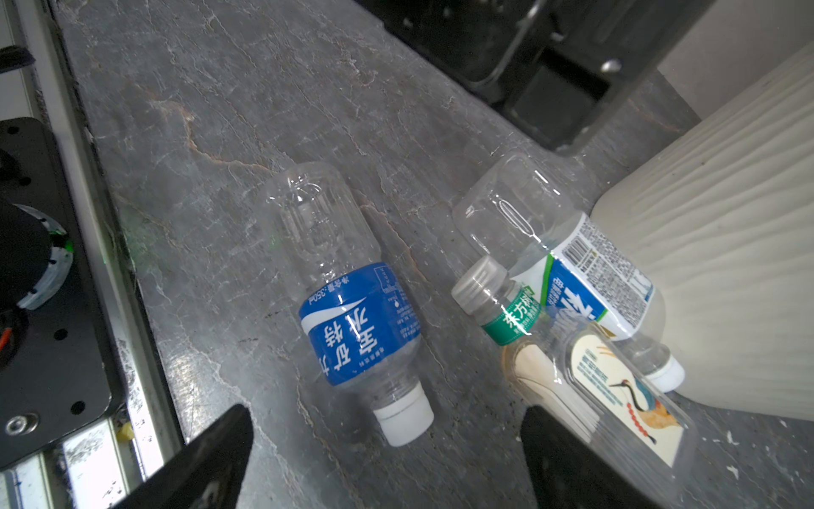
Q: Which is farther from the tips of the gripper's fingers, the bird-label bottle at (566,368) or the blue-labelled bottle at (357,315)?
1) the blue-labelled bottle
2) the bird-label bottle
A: 2)
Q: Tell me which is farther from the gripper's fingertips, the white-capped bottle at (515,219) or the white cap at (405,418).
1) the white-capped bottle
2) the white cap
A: 1)
